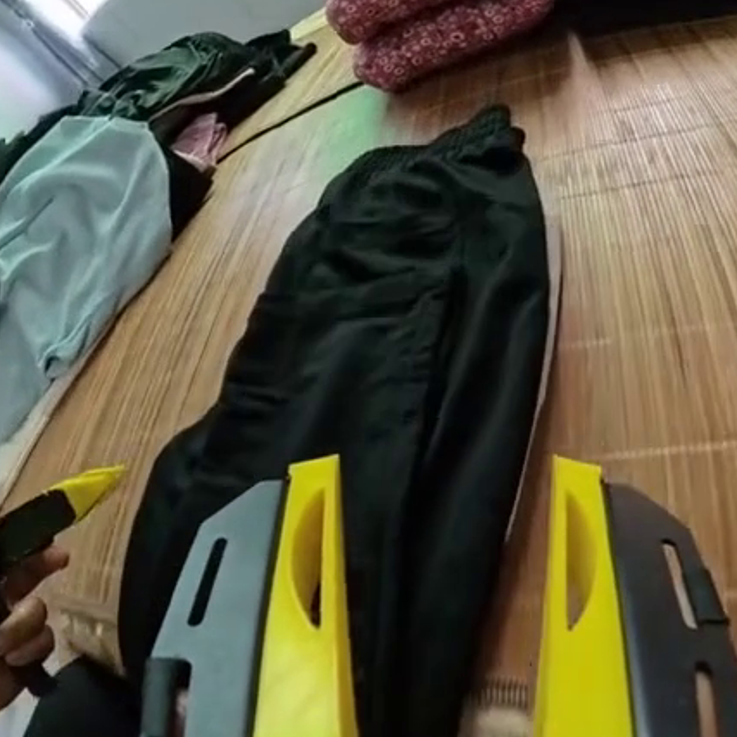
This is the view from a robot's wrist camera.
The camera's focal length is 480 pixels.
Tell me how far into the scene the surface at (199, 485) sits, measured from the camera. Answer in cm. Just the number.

32.9

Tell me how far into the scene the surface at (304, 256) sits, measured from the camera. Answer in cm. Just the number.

42.0

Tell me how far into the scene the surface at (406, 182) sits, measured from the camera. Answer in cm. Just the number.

40.4

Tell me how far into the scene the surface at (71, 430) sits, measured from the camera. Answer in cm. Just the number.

62.7

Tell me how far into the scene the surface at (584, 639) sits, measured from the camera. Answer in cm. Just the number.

6.2

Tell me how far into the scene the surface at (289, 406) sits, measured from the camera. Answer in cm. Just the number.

32.7

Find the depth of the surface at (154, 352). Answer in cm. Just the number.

57.2

